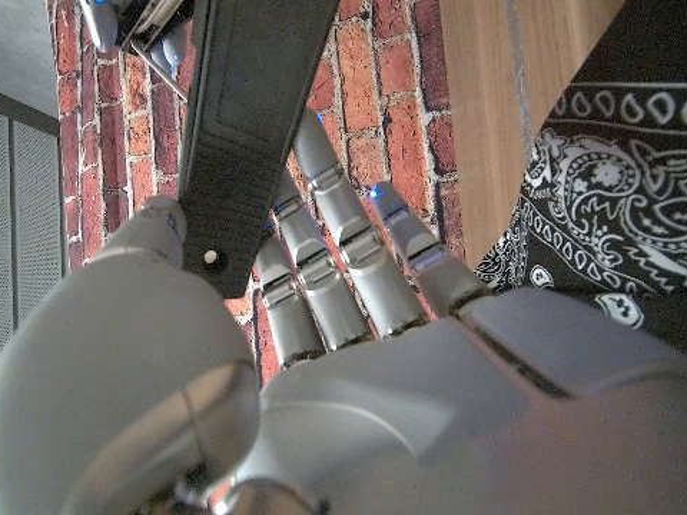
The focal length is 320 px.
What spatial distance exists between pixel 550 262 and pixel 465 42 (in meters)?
0.335

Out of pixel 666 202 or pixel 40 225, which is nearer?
pixel 666 202

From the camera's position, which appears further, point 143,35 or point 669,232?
point 143,35

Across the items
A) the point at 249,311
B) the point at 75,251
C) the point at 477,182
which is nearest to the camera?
the point at 477,182

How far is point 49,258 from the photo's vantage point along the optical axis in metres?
1.186

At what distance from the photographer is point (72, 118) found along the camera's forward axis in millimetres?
676

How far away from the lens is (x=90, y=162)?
2.153 ft

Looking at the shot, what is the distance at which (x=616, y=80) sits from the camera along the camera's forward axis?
0.461 feet

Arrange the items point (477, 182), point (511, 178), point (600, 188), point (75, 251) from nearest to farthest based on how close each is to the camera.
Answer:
point (600, 188) → point (511, 178) → point (477, 182) → point (75, 251)

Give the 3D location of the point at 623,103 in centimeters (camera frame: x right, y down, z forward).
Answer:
(10.5, -5.4, 14.1)

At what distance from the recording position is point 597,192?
0.174 metres

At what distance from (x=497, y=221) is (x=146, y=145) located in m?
0.686

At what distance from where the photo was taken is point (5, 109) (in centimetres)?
108.8

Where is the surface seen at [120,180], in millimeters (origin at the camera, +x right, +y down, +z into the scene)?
(-505, -160, 657)

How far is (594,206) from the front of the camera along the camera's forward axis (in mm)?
179

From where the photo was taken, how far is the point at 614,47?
13.9cm

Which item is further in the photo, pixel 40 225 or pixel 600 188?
pixel 40 225

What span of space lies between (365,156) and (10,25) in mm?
1161

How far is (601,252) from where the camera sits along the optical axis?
18.5 cm

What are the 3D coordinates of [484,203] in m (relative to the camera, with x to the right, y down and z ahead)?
(0.171, -0.061, 0.431)

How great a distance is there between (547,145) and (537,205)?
58 millimetres

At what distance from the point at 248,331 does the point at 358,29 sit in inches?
21.72

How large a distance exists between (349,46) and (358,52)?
0.79 inches
